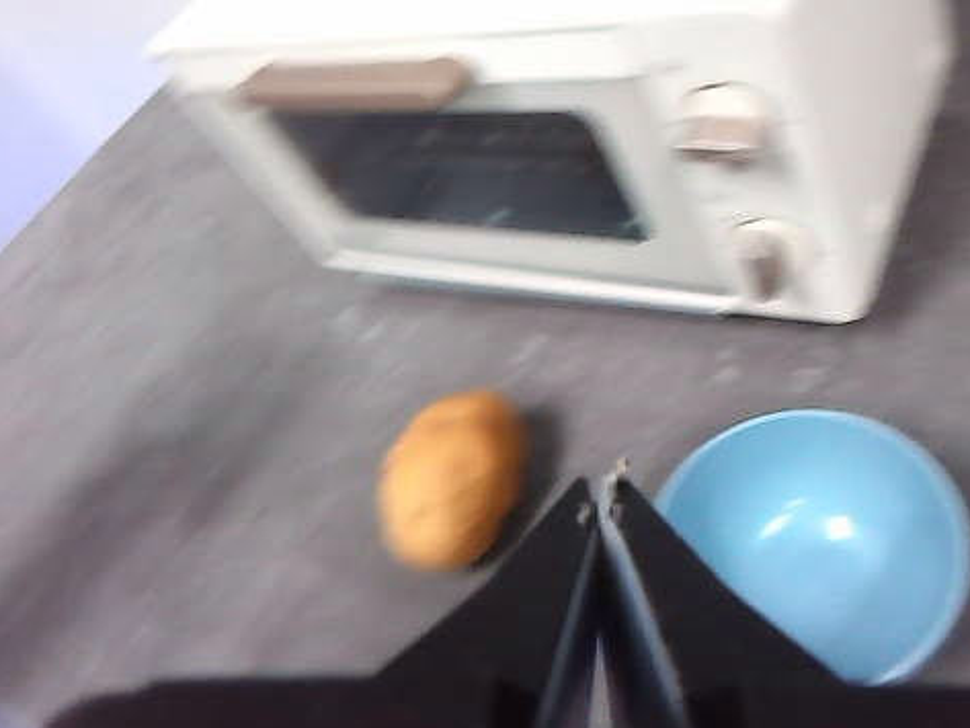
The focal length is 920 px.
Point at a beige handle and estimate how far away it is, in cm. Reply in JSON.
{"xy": [413, 85], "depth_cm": 39.8}
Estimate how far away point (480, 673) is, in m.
0.08
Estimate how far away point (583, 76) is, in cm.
38.6
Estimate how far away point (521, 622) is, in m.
0.09
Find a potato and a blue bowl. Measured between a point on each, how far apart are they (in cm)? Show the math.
Potato: pixel (450, 478), depth ≈ 44.0 cm
Blue bowl: pixel (823, 515), depth ≈ 40.4 cm
Gap in the image plane ≈ 16.9 cm
Depth gap = 44.0 − 40.4 = 3.6 cm
Total distance = √(gap in the image plane² + depth gap²) = √(16.9² + 3.6²) = 17.3 cm
